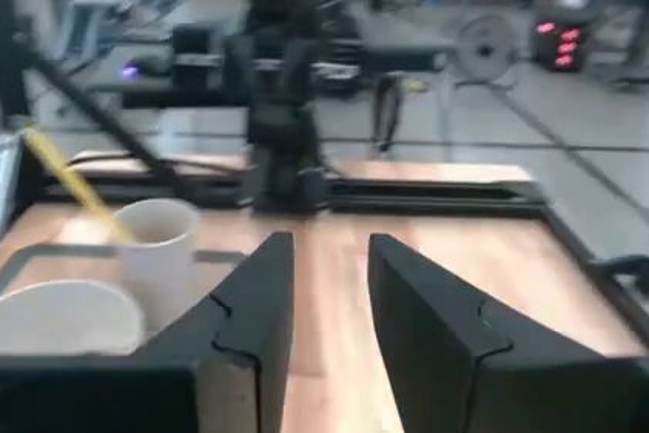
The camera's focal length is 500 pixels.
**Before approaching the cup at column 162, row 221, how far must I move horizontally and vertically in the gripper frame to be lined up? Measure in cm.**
Left: 13.8 centimetres, down: 17.6 centimetres.

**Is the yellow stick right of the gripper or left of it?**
Left.

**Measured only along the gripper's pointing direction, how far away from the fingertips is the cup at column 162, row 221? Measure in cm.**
~36.7 centimetres.

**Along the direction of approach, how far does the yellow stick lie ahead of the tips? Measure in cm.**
~26.4 centimetres.

